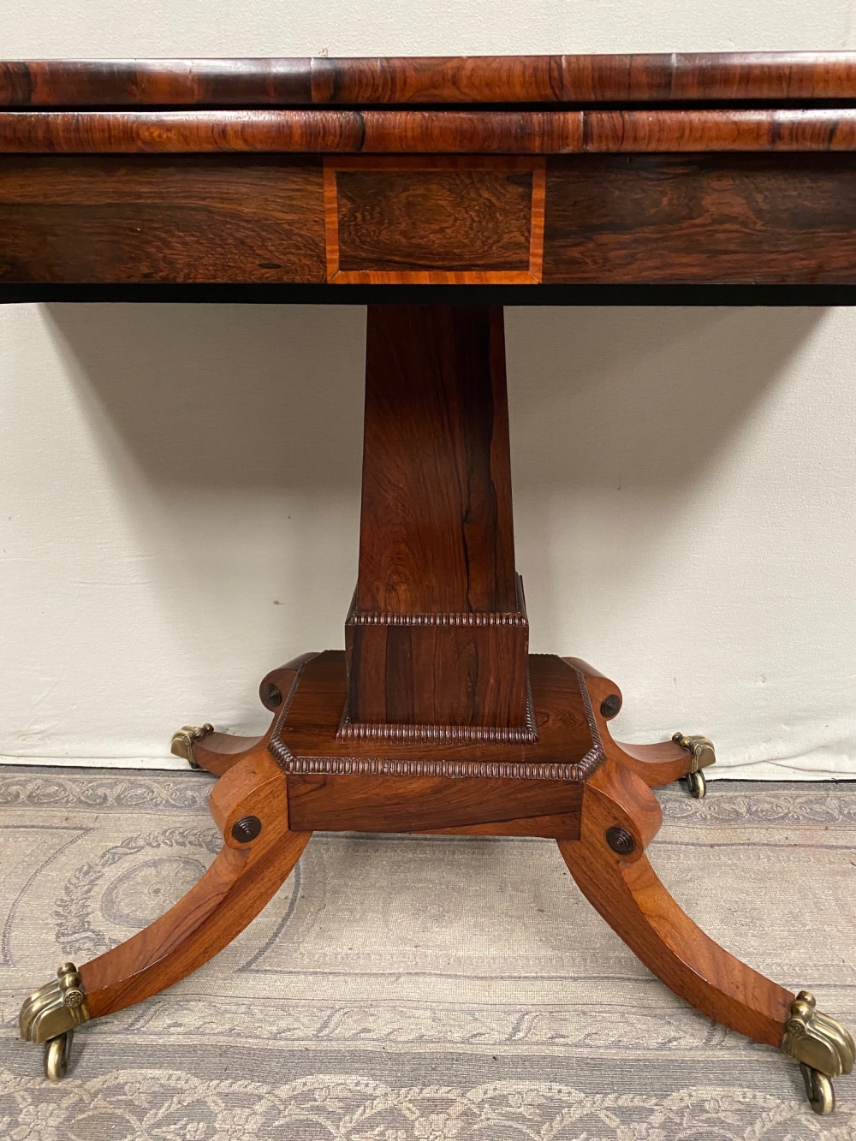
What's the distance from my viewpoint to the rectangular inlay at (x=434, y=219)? About 733mm from the camera.
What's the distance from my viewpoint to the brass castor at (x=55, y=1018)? About 916mm from the camera.
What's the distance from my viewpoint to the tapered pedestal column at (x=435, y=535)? About 942mm from the camera.
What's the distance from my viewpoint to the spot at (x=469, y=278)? About 744mm from the camera.
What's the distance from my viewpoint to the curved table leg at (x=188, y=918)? About 962mm from the camera.
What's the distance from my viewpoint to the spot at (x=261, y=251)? About 742mm from the camera.
